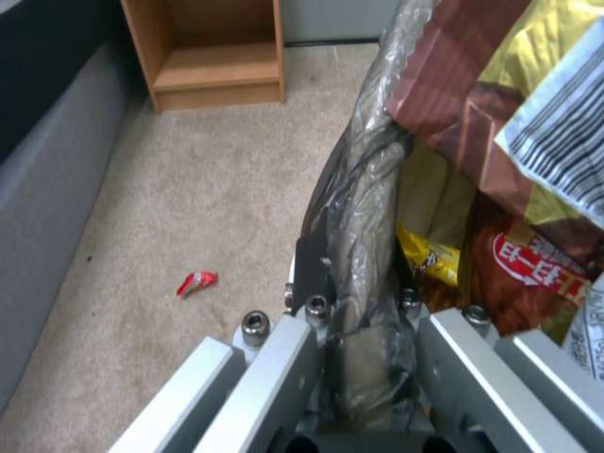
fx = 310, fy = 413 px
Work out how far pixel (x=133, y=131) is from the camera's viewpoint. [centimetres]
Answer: 88.5
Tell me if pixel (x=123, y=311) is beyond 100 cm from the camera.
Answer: no
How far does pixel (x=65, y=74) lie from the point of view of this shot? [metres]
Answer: 0.631
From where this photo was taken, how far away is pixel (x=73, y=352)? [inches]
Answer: 20.7
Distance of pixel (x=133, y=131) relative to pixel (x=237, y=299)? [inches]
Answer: 22.2
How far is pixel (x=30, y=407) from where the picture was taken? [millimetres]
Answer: 478
